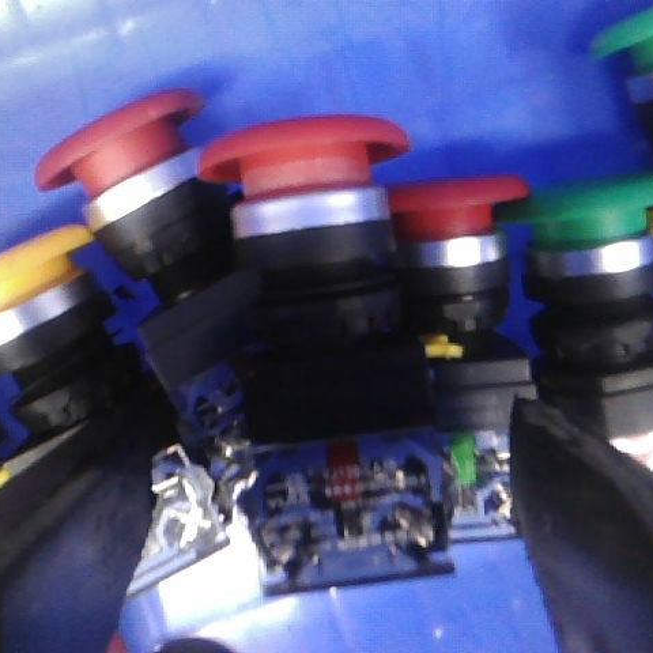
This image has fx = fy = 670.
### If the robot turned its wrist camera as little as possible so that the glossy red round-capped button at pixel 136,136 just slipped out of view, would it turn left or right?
Right

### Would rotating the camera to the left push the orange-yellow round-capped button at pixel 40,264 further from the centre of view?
No

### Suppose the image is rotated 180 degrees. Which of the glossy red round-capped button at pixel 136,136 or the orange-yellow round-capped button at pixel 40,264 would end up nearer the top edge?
The orange-yellow round-capped button

